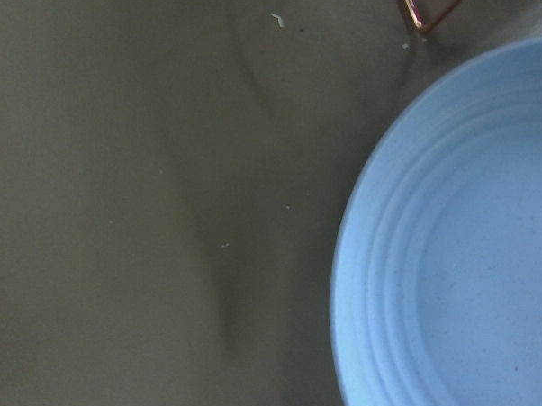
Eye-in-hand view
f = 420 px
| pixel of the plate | (455, 258) |
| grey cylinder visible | No. |
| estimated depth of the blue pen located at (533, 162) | Not found. |
